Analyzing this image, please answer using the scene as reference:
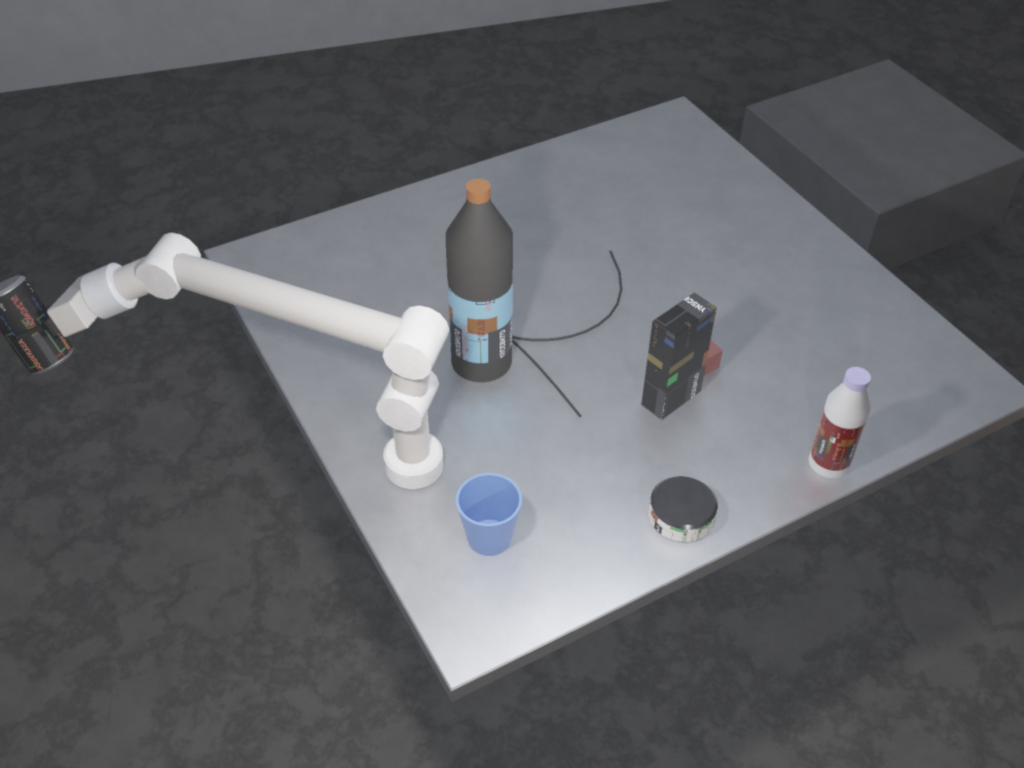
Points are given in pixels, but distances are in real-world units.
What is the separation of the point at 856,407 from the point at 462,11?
2.51m

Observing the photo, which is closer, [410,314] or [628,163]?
[410,314]

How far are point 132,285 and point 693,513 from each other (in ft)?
2.54

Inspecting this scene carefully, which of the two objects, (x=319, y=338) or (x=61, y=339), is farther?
(x=319, y=338)

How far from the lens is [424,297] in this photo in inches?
67.67

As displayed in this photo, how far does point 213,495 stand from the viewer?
7.538 ft

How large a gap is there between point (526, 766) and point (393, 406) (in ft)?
2.78

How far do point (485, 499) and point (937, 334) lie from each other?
29.44 inches

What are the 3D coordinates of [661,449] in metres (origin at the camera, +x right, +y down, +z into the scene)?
(0.201, 0.088, 1.516)

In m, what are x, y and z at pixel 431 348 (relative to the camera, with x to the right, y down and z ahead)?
(-0.092, -0.041, 1.288)

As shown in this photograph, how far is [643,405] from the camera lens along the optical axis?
1566 millimetres

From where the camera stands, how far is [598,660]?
2.05m

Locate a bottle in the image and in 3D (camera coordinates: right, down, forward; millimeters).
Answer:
[841,425], at (413, 52, 1411)

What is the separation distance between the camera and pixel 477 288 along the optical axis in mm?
1467

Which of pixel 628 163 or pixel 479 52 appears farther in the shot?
pixel 479 52

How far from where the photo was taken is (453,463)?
1.50 m

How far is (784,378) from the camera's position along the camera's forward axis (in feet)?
5.27

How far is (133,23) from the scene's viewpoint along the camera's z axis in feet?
10.70
